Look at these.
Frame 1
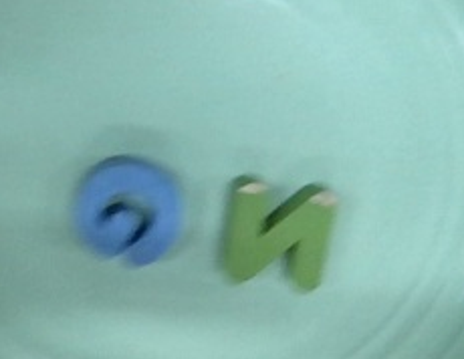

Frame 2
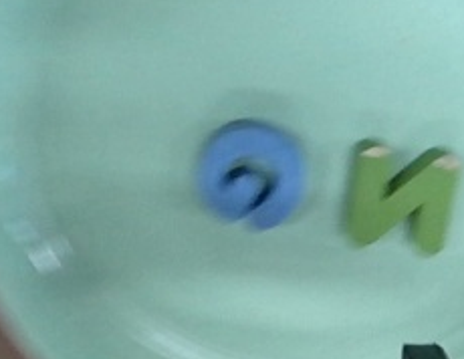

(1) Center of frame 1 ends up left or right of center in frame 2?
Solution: right
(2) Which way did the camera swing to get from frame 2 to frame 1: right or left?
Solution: right
